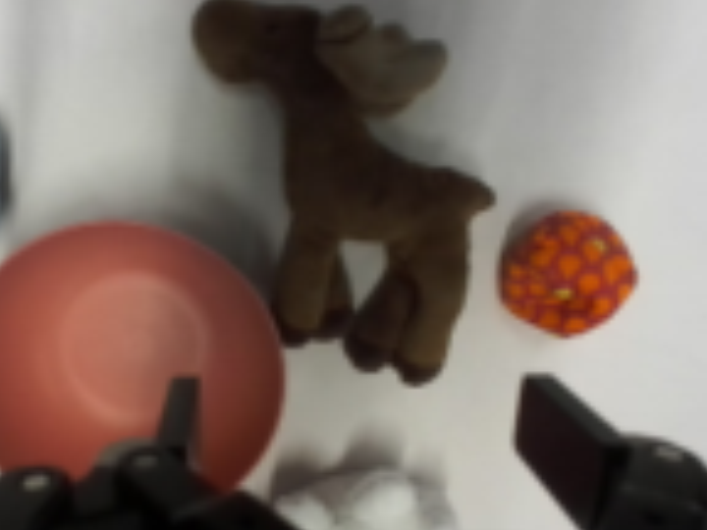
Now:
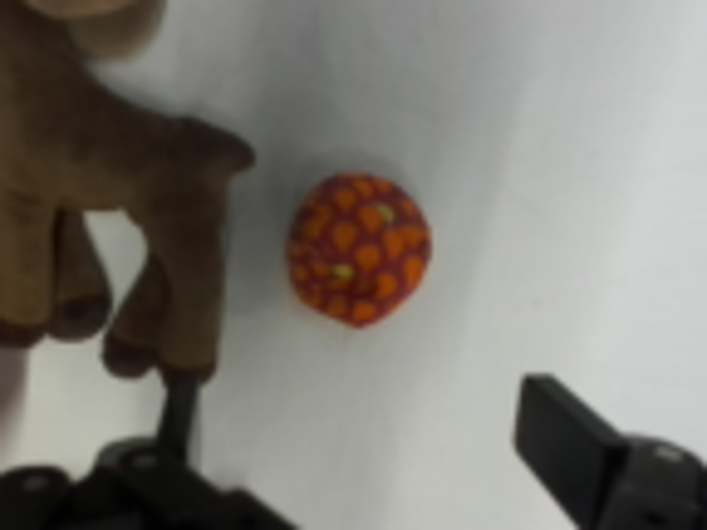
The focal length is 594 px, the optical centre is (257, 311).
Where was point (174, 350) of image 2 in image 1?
[416, 352]
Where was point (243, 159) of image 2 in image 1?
[486, 201]
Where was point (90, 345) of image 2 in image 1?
[336, 345]
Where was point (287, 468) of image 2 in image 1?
[479, 448]
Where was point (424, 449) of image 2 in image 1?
hidden
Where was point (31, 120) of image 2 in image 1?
[342, 176]
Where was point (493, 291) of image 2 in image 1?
[668, 306]
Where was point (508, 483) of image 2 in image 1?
hidden
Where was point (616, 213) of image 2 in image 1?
out of view
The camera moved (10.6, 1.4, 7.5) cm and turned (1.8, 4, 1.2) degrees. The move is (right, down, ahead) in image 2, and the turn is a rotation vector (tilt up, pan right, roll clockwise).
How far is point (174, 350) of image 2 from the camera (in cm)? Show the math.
In image 1: (416, 352)
Lens distortion: small
Without the rotation = (416, 352) rotated by (-1.8, -4, -1.2) degrees = (374, 367)
Shift in x = 374 - 174 = 200 px
Pixels from centre = 374 - 257 = 117 px
Depth = (focal length · move right - pixels from centre · move ahead) / shift = (594 · 10.6 - 117 · 7.5) / 200 = (6296.4 - 877.5) / 200 = 5418.9 / 200 = 27.1 cm
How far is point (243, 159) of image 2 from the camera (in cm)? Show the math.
In image 1: (486, 201)
Lens distortion: small
Without the rotation = (486, 201) rotated by (-1.8, -4, -1.2) degrees = (436, 218)
Shift in x = 436 - 243 = 193 px
Pixels from centre = 436 - 257 = 179 px
Depth = (focal length · move right - pixels from centre · move ahead) / shift = (594 · 10.6 - 179 · 7.5) / 193 = (6296.4 - 1342.5) / 193 = 4953.9 / 193 = 25.7 cm
